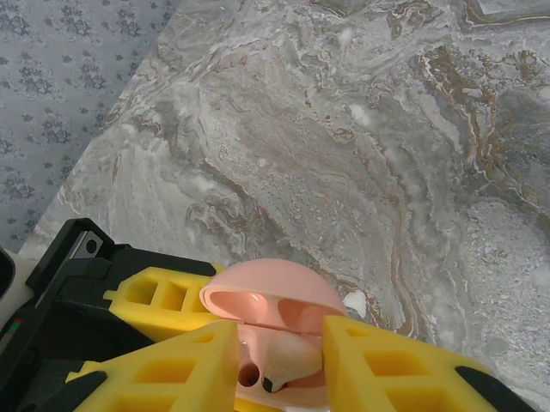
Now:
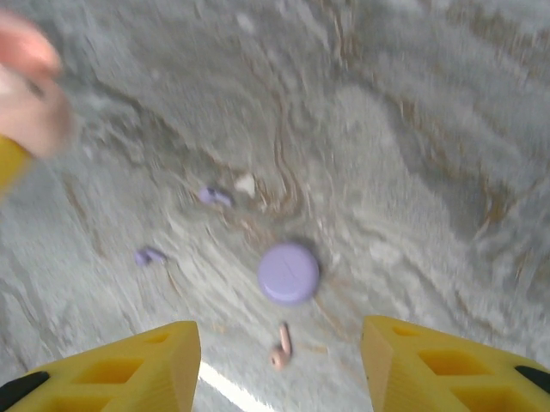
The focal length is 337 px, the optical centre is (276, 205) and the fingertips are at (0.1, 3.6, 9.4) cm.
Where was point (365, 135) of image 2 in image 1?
[511, 263]
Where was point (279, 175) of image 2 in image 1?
[396, 297]
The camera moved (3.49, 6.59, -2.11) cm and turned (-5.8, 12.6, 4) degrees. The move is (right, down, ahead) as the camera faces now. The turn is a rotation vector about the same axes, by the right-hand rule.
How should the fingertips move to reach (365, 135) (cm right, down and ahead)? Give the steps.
Match in image 1: (511, 263)
Lens distortion: small
Corrected for the turn = (511, 263) rotated by (5.8, -12.6, -4) degrees = (414, 212)
Parallax in y = 212 - 135 = 77 px
Pixels from centre = 212 - 205 = 7 px
Depth = (focal length * move down - pixels from centre * move ahead) / parallax = (337 * 6.59 - 7 * (-2.11)) / 77 = (2220.83 - (-14.77)) / 77 = 2235.6 / 77 = 29.0 cm
Right of the camera = (x - centre x) * depth / focal length = (365 - 276) * 29.0 / 337 = 7.7 cm
Down from the camera = (y - centre y) * depth / focal length = (135 - 205) * 29.0 / 337 = -6.0 cm
Offset = (right, down, depth) - fingertips = (7.7, -6.0, 29.0) - (0.1, 3.6, 9.4) = (7.6, -9.6, 19.6) cm
Would the fingertips close on that exact spot? no
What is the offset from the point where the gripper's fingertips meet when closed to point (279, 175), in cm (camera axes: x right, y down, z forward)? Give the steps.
Match in image 1: (396, 297)
Lens distortion: small
Corrected for the turn = (396, 297) rotated by (5.8, -12.6, -4) degrees = (320, 252)
Parallax in y = 252 - 175 = 77 px
Pixels from centre = 252 - 205 = 47 px
Depth = (focal length * move down - pixels from centre * move ahead) / parallax = (337 * 6.59 - 47 * (-2.11)) / 77 = (2220.83 - (-99.17)) / 77 = 2320 / 77 = 30.1 cm
Right of the camera = (x - centre x) * depth / focal length = (279 - 276) * 30.1 / 337 = 0.3 cm
Down from the camera = (y - centre y) * depth / focal length = (175 - 205) * 30.1 / 337 = -2.7 cm
Offset = (right, down, depth) - fingertips = (0.3, -2.7, 30.1) - (0.1, 3.6, 9.4) = (0.2, -6.3, 20.7) cm
Would the fingertips close on that exact spot? no
